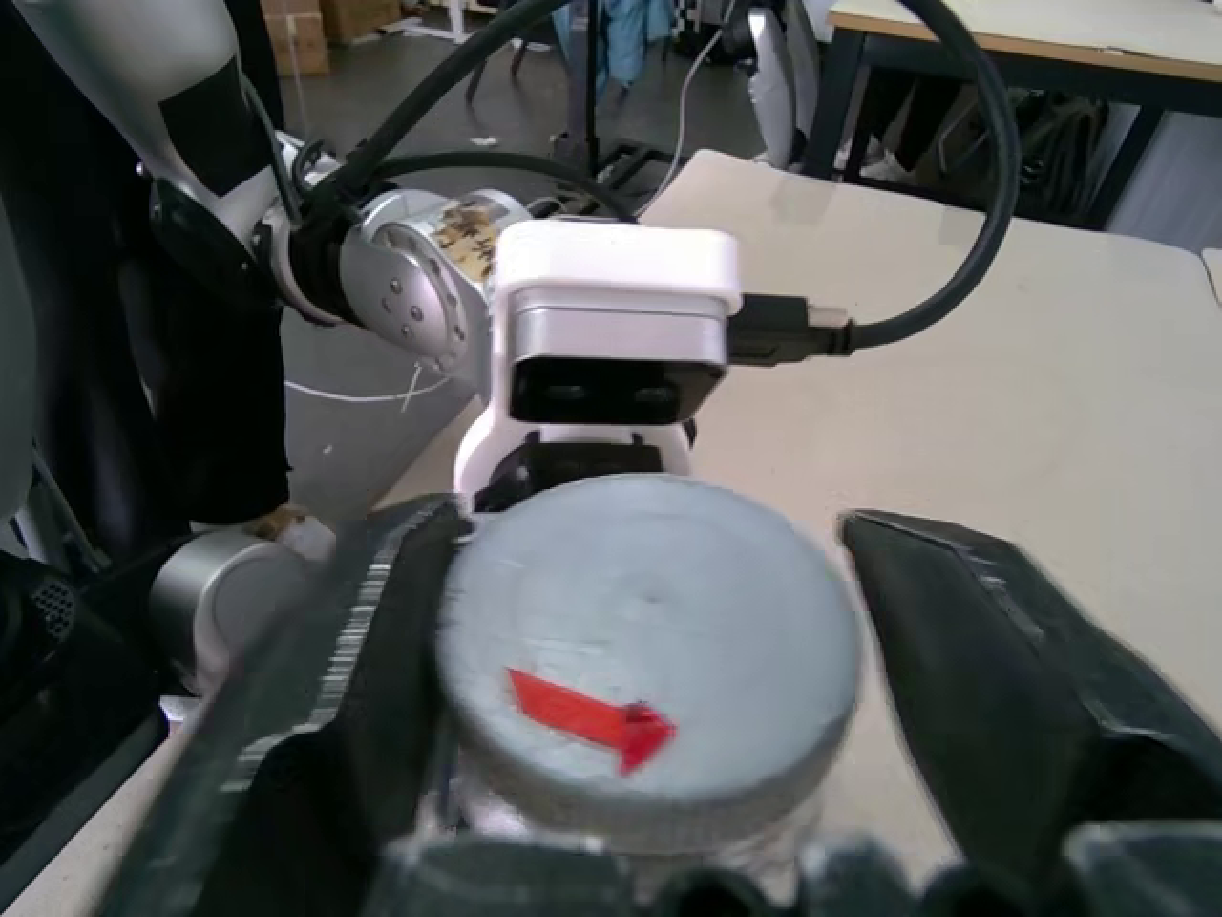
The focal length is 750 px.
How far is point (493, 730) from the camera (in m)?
0.073
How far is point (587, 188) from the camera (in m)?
0.246
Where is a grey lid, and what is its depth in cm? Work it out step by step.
Location: (659, 591)
Edge pixels: (440, 664), (858, 664)
Span in pixels = 858 - 440 = 418 px
True span ≈ 4.4 cm
Depth = focal length · true span / span in pixels = 750 · 4.4 / 418 = 7.9 cm
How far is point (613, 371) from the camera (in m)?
0.140
